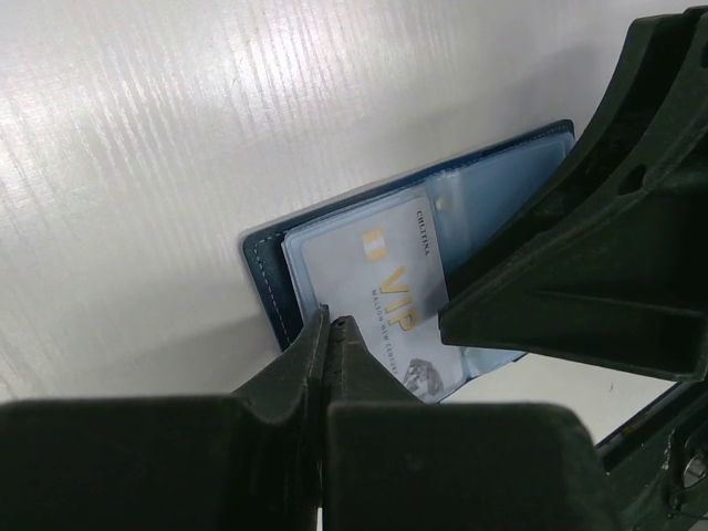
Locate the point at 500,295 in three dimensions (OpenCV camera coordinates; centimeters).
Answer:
(4.9, 0.8, 14.6)

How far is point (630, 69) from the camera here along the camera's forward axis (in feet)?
0.46

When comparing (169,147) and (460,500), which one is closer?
(460,500)

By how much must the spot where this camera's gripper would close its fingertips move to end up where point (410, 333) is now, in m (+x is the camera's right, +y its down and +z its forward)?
(0.028, 0.006, 0.024)

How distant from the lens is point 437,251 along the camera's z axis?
0.17 m

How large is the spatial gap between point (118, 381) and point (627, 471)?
0.33m

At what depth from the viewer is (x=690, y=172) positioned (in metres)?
0.11

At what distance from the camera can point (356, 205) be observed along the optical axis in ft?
0.52

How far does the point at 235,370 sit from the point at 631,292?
13.4 cm

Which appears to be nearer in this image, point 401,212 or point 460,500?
point 460,500

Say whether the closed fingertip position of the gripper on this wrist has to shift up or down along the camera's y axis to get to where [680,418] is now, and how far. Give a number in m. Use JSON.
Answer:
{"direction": "down", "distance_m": 0.091}

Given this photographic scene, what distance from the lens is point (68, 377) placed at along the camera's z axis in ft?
0.43

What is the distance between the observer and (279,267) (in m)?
0.15

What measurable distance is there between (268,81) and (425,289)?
0.09 metres

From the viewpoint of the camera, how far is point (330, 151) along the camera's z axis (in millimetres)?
153

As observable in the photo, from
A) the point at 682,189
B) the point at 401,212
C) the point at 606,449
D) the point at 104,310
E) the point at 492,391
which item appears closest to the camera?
the point at 682,189

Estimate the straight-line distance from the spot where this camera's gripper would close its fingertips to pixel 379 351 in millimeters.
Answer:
27

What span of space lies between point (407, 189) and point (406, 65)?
0.148 feet

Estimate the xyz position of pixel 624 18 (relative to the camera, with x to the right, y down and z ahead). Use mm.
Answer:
(127, -120, 203)

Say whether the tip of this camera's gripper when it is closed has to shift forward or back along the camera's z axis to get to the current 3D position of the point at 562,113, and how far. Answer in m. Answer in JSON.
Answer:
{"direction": "forward", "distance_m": 0.049}

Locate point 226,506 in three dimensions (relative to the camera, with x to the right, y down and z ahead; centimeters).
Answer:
(-1.0, 1.9, 3.4)

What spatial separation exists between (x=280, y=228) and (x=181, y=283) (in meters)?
0.04

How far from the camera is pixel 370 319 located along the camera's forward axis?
164mm

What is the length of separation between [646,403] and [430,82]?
0.876 ft

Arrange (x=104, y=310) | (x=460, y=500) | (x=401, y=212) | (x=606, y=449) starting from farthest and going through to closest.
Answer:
(x=606, y=449) > (x=401, y=212) > (x=104, y=310) > (x=460, y=500)

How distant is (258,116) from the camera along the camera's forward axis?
14.0 cm
